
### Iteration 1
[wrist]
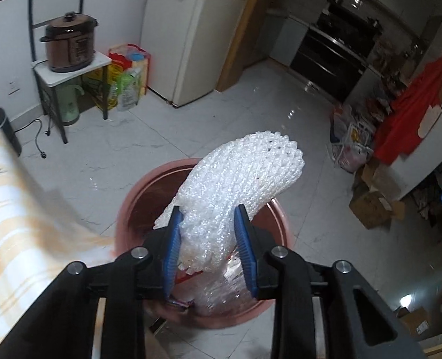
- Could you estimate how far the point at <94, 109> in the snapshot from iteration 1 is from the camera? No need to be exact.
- It's about 123cm away.
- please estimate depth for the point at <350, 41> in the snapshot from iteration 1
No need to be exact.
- It's about 215cm away.

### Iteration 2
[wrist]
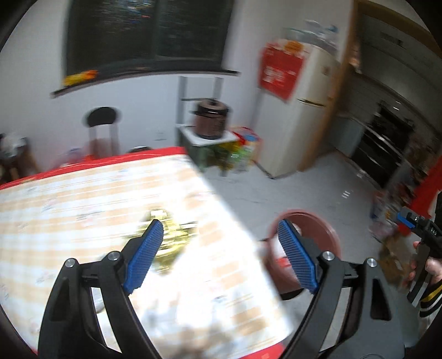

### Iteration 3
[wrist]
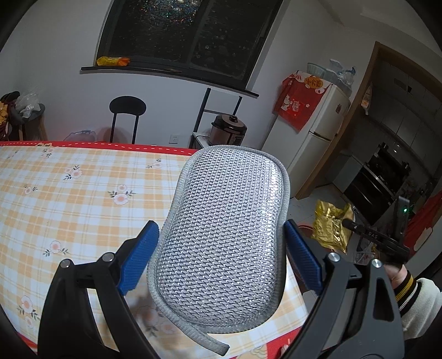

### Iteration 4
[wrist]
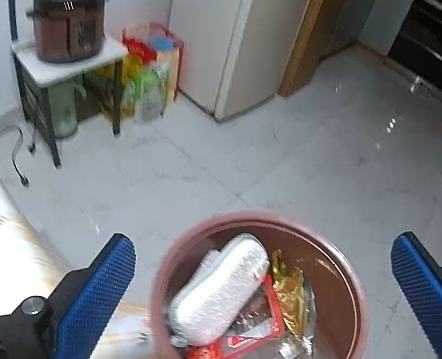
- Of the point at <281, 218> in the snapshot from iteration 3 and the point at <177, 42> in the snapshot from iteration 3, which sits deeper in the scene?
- I think the point at <177, 42> in the snapshot from iteration 3.
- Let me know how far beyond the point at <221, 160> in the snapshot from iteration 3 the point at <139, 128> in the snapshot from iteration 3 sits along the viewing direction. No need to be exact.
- Approximately 112cm.
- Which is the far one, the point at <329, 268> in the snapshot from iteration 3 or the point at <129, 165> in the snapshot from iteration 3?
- The farther one is the point at <129, 165> in the snapshot from iteration 3.
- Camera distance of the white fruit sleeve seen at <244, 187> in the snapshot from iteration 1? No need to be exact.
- Roughly 13cm from the viewpoint.
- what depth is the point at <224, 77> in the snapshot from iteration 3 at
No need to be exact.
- It's roughly 142cm from the lens.
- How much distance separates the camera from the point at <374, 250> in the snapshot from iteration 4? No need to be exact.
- It's about 129cm away.
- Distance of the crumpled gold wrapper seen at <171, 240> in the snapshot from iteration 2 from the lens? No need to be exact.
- Depth: 33cm.
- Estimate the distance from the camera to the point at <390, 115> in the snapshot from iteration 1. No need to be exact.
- Somewhere near 123cm.
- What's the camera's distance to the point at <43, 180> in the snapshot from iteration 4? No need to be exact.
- 122cm.
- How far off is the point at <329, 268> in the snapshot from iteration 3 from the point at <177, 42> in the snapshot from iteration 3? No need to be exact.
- Straight line: 152cm.
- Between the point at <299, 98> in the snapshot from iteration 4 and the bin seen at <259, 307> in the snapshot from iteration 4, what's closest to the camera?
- That would be the bin seen at <259, 307> in the snapshot from iteration 4.
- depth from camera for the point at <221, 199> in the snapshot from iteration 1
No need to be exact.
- Its depth is about 12cm.
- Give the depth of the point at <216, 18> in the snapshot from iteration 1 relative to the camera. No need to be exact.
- Close to 105cm.
